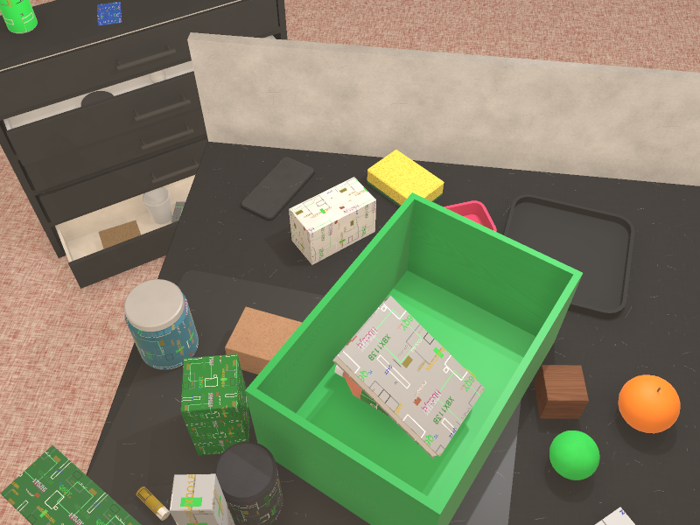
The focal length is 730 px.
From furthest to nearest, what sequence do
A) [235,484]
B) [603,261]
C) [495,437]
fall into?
[603,261] → [495,437] → [235,484]

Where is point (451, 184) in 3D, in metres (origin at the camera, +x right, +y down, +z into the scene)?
(0.179, -0.138, 1.290)

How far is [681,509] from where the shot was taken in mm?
935

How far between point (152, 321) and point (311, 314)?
0.22 m

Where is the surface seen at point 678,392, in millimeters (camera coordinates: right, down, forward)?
(467, 185, 1038)

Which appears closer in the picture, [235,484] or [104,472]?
[235,484]

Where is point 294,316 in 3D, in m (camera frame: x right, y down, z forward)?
(-0.085, 0.082, 1.117)

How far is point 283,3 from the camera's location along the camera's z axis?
1.83 metres

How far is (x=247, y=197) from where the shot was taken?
1.26 m

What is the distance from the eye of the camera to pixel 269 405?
0.84m

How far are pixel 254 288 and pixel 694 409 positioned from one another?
0.67 meters

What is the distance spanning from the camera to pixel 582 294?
113.9 centimetres

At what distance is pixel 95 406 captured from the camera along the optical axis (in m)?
1.79

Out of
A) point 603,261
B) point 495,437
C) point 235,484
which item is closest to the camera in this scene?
point 235,484

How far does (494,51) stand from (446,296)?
1772mm

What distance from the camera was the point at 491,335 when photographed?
109.2cm

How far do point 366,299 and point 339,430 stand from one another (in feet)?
0.62

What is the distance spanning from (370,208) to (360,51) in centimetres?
26.4

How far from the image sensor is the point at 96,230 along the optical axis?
2.10 meters

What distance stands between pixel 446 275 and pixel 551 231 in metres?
0.23

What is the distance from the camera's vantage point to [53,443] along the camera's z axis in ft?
5.67

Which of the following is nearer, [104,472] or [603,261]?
[104,472]
